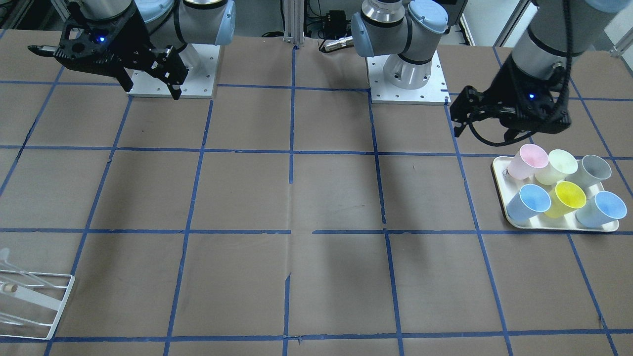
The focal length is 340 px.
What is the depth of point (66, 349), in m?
0.702
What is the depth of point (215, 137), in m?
0.985
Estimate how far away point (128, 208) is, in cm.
86.5
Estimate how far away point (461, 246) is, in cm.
85.7
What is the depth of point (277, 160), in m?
0.954
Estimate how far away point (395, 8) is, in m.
0.865
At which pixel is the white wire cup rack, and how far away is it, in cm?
(31, 305), 73.7 cm
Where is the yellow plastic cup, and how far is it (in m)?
(566, 197), 0.891 m
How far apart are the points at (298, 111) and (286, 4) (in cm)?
35.0
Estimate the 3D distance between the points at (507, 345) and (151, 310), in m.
0.775
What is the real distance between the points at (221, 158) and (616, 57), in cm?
140.8
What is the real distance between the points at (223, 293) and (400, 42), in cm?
78.6
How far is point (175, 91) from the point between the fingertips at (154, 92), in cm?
5.7
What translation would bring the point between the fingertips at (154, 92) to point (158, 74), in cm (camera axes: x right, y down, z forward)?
3.8, -1.1, -6.7
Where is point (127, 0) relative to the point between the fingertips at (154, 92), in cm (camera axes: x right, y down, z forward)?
4.2, -8.0, -16.3
